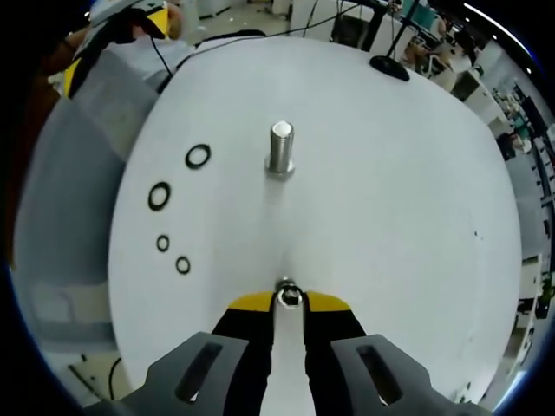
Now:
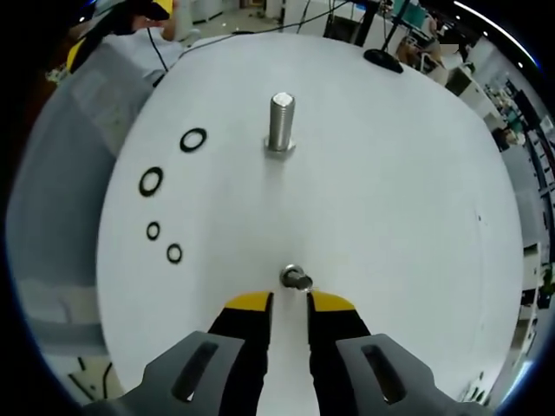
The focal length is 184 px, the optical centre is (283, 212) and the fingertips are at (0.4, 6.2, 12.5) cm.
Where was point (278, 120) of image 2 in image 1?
[278, 148]
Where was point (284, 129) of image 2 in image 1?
[283, 156]
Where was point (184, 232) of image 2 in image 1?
[192, 245]
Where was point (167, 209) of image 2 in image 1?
[176, 223]
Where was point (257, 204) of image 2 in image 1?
[258, 223]
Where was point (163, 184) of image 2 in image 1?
[171, 199]
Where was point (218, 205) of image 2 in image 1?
[222, 223]
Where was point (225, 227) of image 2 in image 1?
[228, 243]
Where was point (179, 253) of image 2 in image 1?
[187, 264]
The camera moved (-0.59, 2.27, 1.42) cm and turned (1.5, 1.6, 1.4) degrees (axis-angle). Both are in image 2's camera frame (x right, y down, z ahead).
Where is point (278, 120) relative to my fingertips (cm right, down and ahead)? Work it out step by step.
Same point in image 1: (278, 148)
Lens distortion: too large to triangulate
Depth by eye ≈ 13.2 cm
Right of the camera ≈ -0.4 cm
Down from the camera ≈ -7.2 cm
From the fingertips = (right, down, depth) − fingertips = (-0.4, -7.2, 13.2) − (0.4, 6.2, 12.5) = (-0.8, -13.4, 0.7) cm
Is that point where the fingertips would close? no
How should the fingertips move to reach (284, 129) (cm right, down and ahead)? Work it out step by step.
Same point in image 1: (283, 156)
Lens distortion: too large to triangulate
Depth by eye ≈ 14.3 cm
Right of the camera ≈ 0.0 cm
Down from the camera ≈ -6.9 cm
From the fingertips = (right, down, depth) − fingertips = (0.0, -6.9, 14.3) − (0.4, 6.2, 12.5) = (-0.4, -13.1, 1.8) cm
Is that point where the fingertips would close? no
